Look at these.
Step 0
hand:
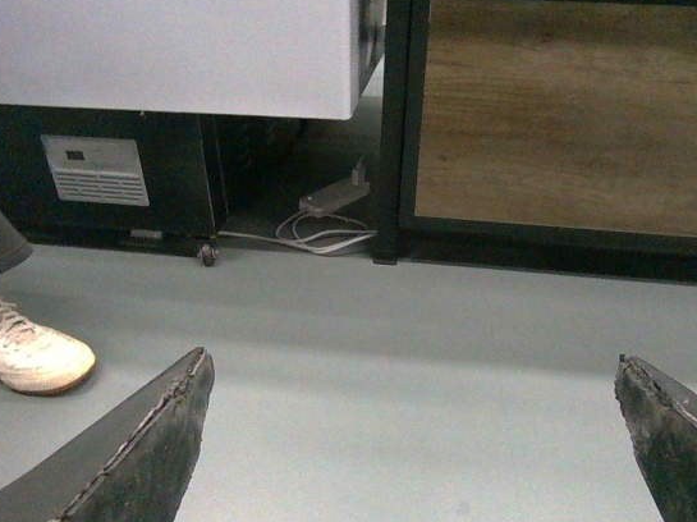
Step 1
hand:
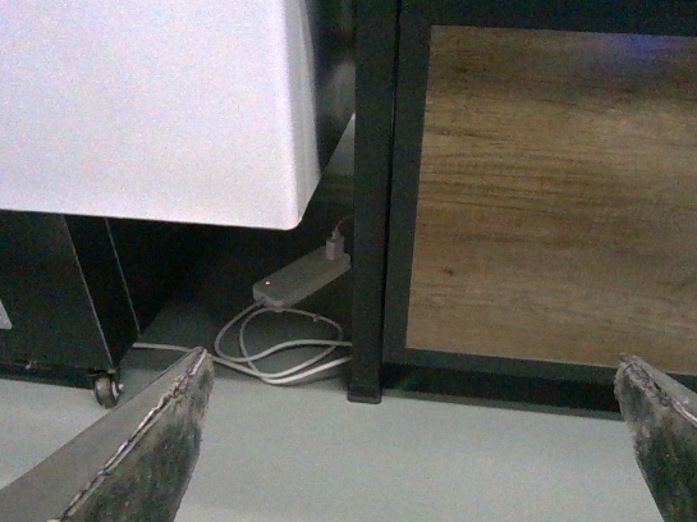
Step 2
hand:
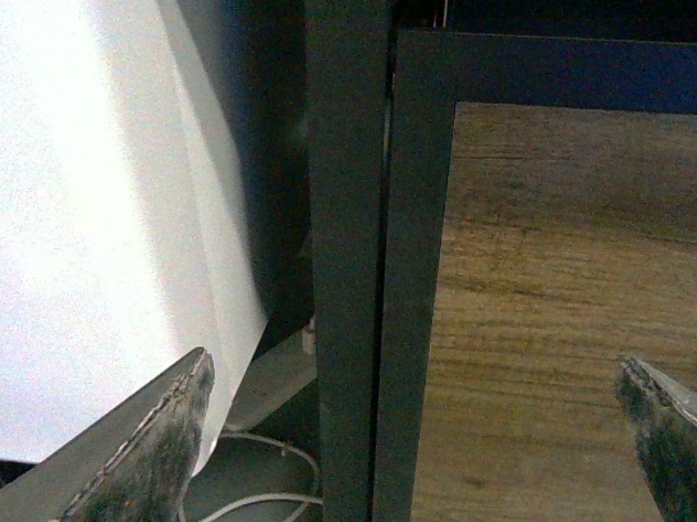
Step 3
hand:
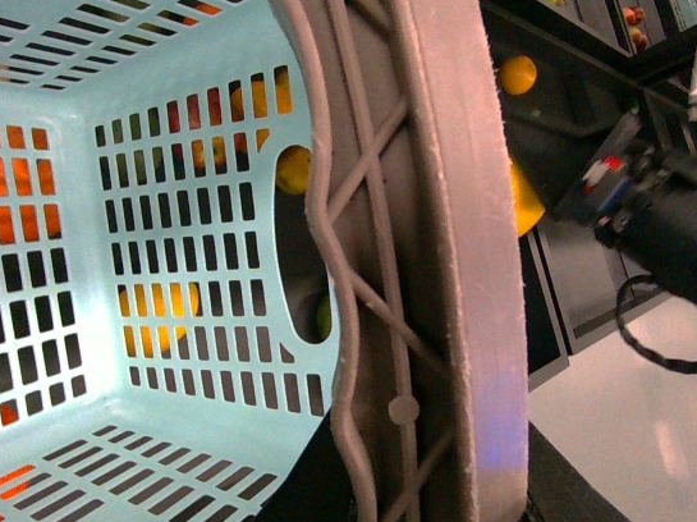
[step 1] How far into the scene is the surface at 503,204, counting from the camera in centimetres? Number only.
56.1
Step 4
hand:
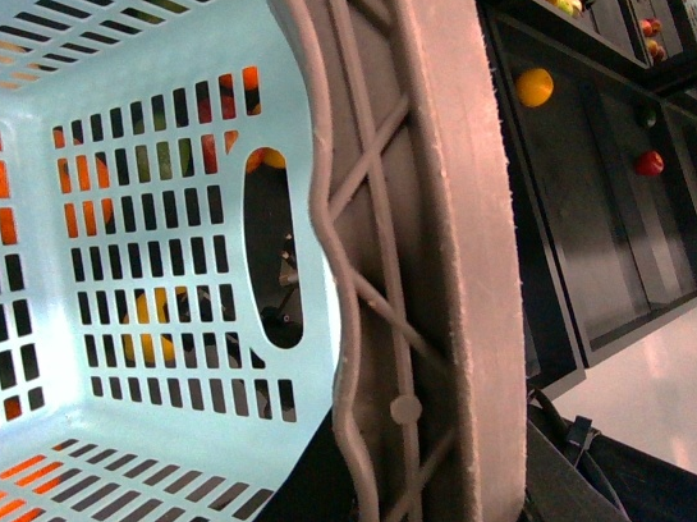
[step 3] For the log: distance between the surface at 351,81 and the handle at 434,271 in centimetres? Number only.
2.7
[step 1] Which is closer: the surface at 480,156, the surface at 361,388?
surface at 480,156
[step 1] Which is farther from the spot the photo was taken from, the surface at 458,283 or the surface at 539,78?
surface at 458,283
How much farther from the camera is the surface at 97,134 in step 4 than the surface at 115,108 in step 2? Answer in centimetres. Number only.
13.1
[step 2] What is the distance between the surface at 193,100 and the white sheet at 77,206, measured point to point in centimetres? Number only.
7.9
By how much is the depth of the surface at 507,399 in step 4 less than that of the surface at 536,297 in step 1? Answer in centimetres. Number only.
55.0
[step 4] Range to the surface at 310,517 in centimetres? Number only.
6.4
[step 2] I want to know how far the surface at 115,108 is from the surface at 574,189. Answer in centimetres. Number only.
19.4
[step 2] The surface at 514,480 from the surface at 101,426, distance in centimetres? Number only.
33.8
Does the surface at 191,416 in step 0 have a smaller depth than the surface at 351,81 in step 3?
No.
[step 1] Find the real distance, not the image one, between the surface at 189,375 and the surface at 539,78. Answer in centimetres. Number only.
49.5
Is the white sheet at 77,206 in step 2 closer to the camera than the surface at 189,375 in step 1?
No.
